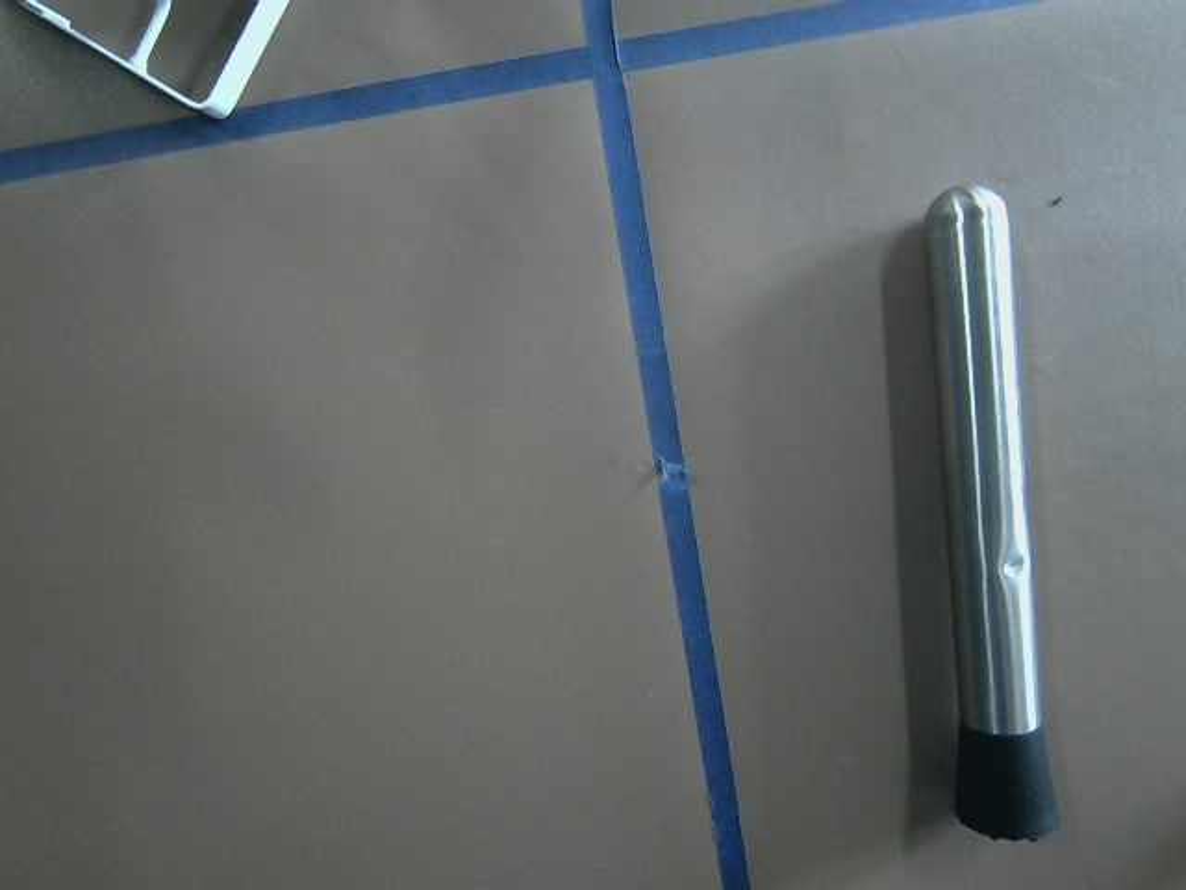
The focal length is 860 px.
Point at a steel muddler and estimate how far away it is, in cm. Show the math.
Pixel: (992, 503)
Edges: (956, 187), (1008, 838)
Apparent span = √((1008 − 956)² + (838 − 187)²) = 653 px
True span ≈ 20.7 cm
Depth = focal length × true span / apparent span = 860 × 20.7 / 653 = 27.3 cm
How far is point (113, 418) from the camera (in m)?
0.285
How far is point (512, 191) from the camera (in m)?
0.276
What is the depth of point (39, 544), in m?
0.290
